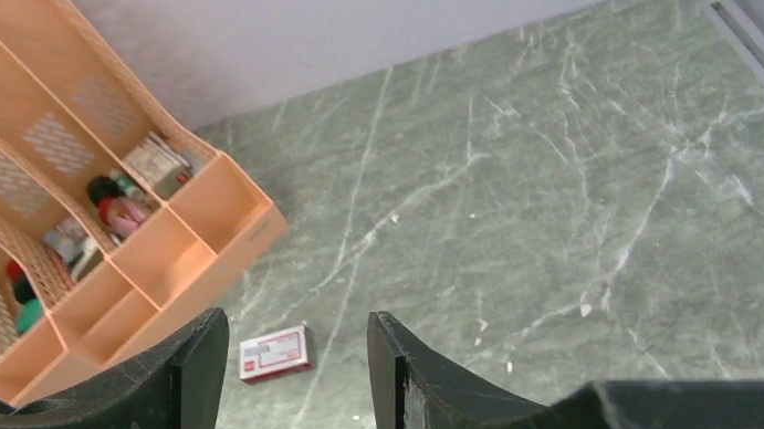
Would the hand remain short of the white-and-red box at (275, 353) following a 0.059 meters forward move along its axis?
Yes
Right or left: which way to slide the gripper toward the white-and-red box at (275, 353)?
Left
